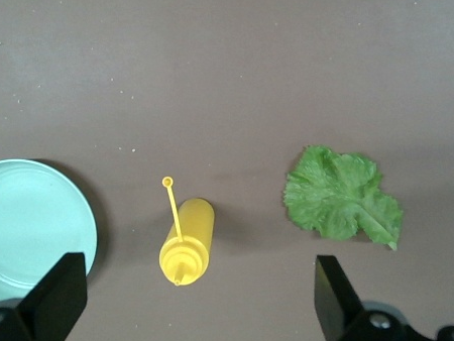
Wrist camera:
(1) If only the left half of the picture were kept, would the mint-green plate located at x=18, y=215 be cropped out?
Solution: no
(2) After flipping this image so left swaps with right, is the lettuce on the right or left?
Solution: left
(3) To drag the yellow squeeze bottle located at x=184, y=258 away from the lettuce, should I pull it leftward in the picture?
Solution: yes
